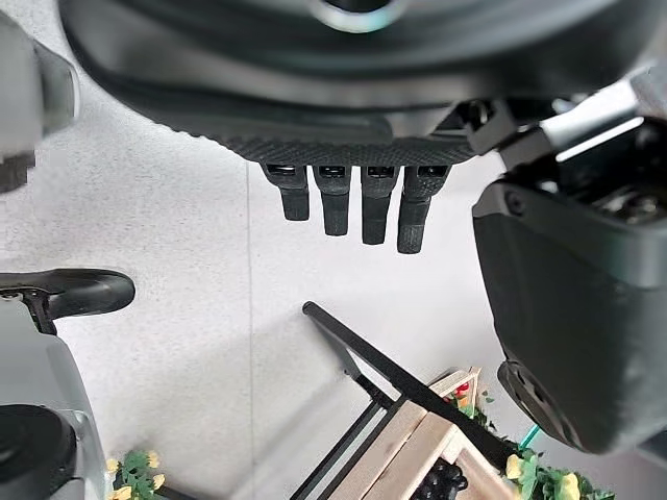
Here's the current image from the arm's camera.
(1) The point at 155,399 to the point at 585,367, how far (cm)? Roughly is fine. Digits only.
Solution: 64
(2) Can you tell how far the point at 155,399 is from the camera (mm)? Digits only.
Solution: 533
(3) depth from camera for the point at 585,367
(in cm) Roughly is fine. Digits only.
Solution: 6
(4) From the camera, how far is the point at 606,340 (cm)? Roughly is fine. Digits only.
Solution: 5
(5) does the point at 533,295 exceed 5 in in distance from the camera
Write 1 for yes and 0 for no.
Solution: 0
